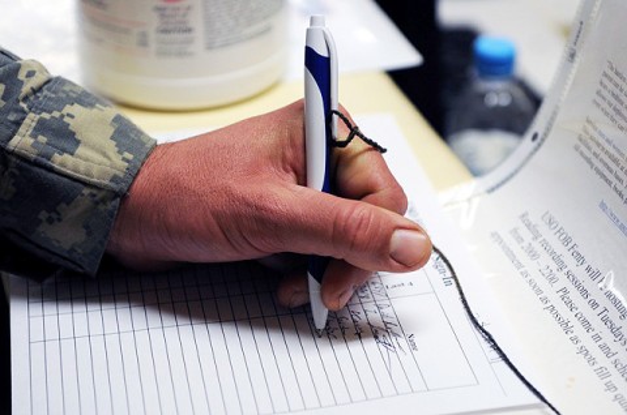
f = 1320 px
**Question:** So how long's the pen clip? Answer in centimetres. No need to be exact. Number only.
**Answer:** 5

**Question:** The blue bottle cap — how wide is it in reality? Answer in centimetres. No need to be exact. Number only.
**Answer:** 3

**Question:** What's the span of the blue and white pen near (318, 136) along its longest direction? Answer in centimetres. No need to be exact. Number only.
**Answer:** 13

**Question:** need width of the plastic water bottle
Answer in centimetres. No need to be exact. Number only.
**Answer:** 6

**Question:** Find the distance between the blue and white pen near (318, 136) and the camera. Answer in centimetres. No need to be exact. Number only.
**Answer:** 55

